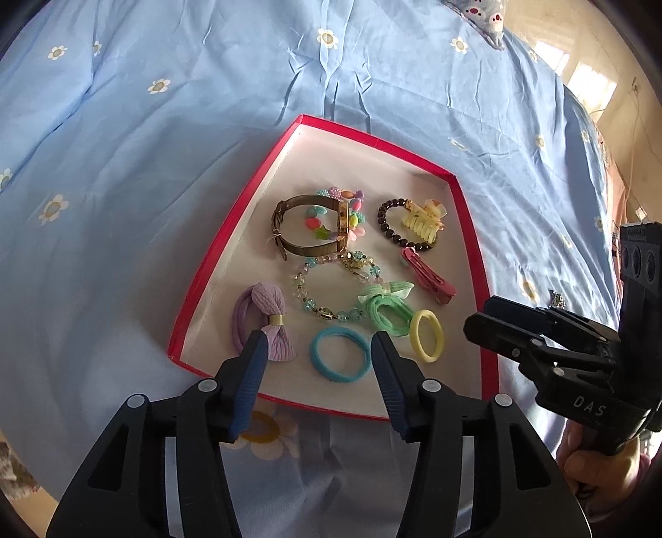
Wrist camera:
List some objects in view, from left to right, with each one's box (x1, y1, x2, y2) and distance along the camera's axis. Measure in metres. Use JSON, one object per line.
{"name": "red and white box", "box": [168, 115, 498, 419], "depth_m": 0.258}
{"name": "yellow hair tie", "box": [268, 315, 284, 326], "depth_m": 0.144}
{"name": "colorful bead bracelet", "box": [293, 252, 382, 323], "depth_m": 0.191}
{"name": "colorful bead bracelet", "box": [305, 186, 366, 241], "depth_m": 0.203}
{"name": "blue hair tie", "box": [310, 327, 372, 383], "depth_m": 0.144}
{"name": "green bow hair tie", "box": [357, 281, 414, 304], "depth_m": 0.170}
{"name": "dark brown bead bracelet", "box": [377, 198, 432, 252], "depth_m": 0.216}
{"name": "red hair clip", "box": [401, 247, 457, 305], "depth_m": 0.185}
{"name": "yellow hair claw clip", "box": [402, 199, 447, 245], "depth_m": 0.208}
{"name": "yellow hair tie", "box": [409, 310, 445, 363], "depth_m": 0.157}

